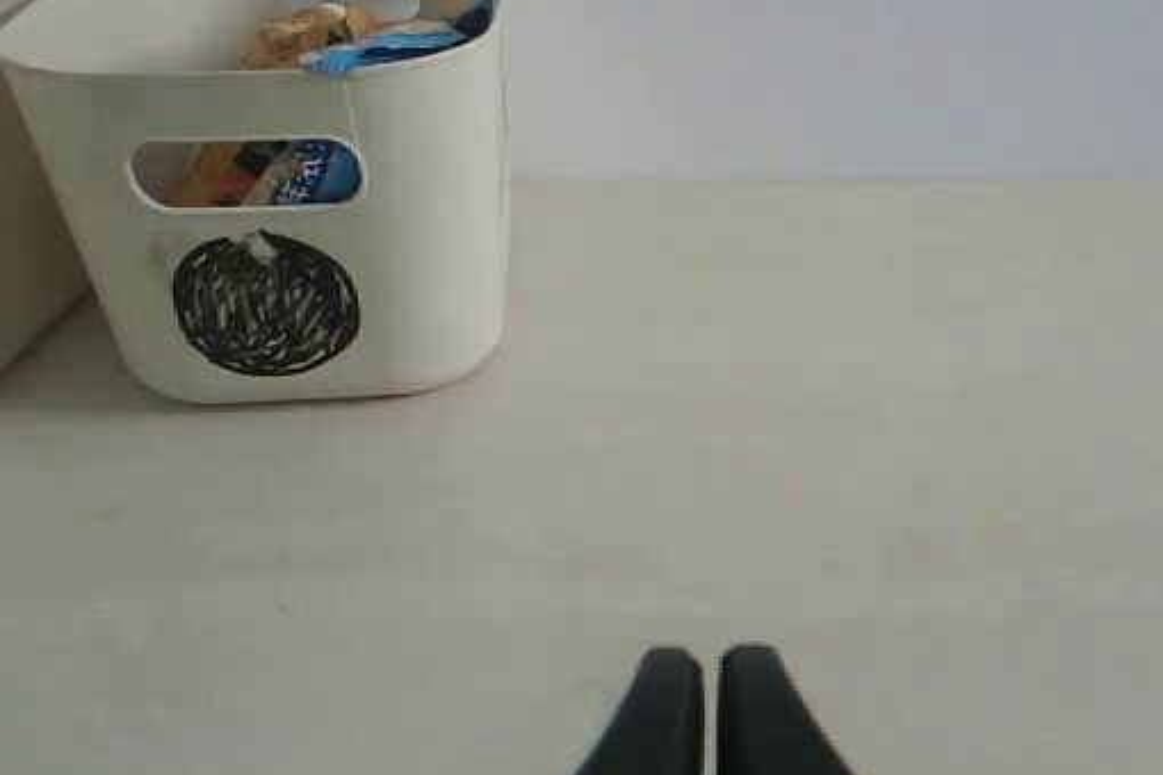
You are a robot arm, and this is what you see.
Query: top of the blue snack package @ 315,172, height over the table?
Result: 4.5 inches
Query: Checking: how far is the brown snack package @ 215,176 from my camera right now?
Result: 18.0 inches
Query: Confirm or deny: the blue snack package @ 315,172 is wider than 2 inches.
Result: no
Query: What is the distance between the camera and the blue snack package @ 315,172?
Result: 15.8 inches
